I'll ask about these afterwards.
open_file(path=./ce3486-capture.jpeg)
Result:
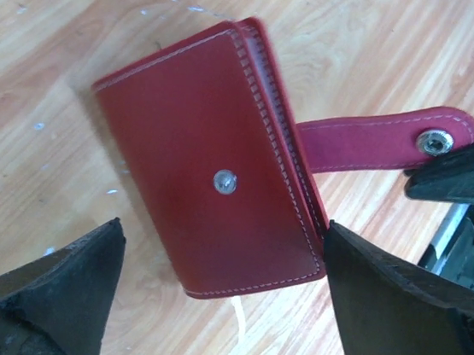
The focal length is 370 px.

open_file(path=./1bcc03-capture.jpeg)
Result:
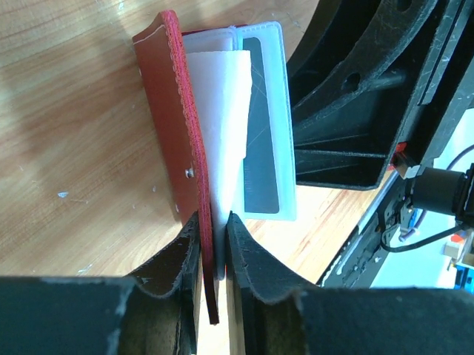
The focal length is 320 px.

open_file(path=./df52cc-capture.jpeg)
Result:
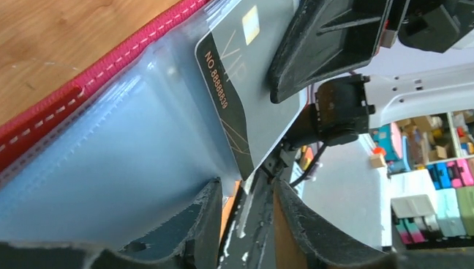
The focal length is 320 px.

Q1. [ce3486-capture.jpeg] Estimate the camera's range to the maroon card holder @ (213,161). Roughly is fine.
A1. 5in

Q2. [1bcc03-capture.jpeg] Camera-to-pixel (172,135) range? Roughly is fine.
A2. 6in

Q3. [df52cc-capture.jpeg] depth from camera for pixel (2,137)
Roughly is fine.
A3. 3in

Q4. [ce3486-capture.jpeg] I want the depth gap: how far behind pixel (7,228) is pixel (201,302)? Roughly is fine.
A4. 2in

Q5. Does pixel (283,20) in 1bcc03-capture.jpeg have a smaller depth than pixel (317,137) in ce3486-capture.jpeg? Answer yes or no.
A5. no

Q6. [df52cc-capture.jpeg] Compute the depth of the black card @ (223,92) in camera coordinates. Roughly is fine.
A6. 4in

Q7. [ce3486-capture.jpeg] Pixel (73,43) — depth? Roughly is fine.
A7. 6in

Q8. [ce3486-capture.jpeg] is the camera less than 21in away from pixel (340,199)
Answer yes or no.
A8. yes

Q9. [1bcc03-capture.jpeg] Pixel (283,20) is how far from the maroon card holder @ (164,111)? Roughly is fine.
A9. 5in

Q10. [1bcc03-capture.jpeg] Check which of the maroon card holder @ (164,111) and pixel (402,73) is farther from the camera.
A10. the maroon card holder @ (164,111)

